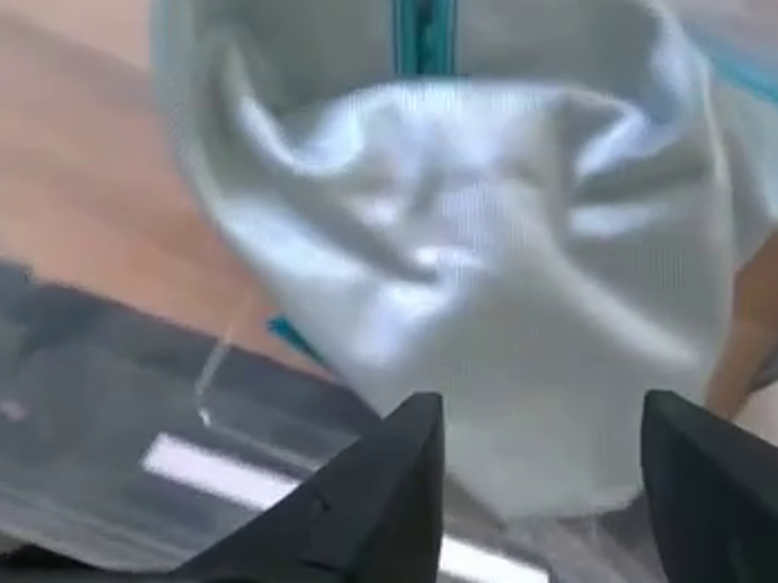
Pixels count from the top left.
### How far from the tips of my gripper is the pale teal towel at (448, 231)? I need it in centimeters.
Approximately 9.2 centimeters.

